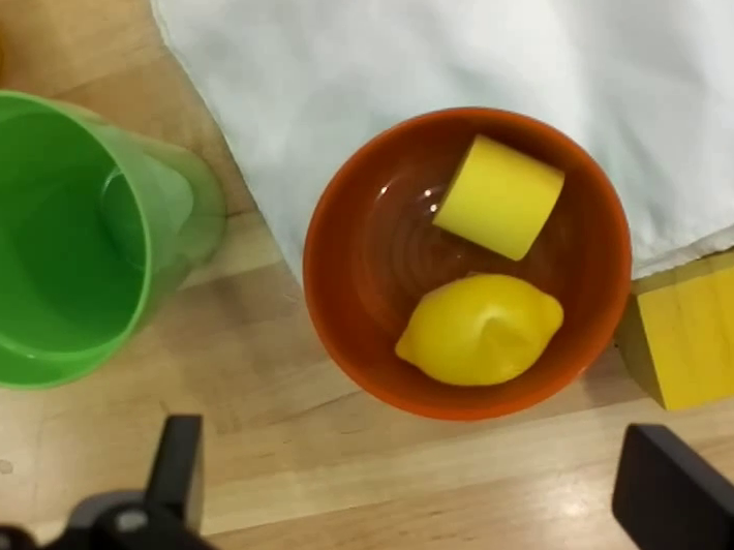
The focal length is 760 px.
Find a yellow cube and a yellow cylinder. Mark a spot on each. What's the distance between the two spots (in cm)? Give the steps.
Yellow cube: pixel (723, 328), depth ≈ 29.1 cm
Yellow cylinder: pixel (499, 197), depth ≈ 27.4 cm
Offset in the image plane ≈ 10.2 cm
Depth offset = 29.1 - 27.4 = 1.7 cm
Total distance = √(offset in the image plane² + depth offset²) = √(10.2² + 1.7²) = 10.3 cm
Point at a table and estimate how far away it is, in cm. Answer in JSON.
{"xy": [326, 488], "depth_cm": 39.0}
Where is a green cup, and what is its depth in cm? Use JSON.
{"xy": [36, 245], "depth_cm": 30.5}
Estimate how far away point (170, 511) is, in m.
0.121
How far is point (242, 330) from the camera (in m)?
0.374
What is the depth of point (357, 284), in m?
0.329
